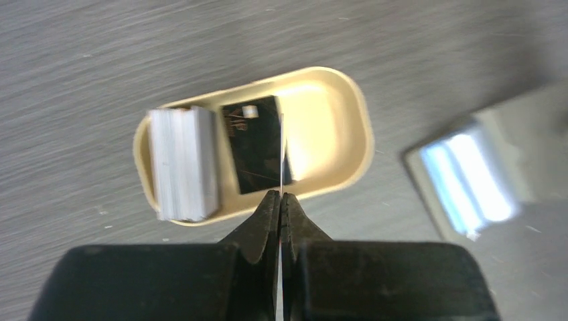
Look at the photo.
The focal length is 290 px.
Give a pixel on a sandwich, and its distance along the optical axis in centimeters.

Not in frame

Depth of the spot at pixel (482, 118) from the viewer?

~28.0cm

how far the spot at pixel (229, 105) from the spot at pixel (521, 66)

~28.9cm

Find any tray and give the pixel.

(315, 70)

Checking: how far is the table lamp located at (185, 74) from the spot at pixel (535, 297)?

Table lamp not visible

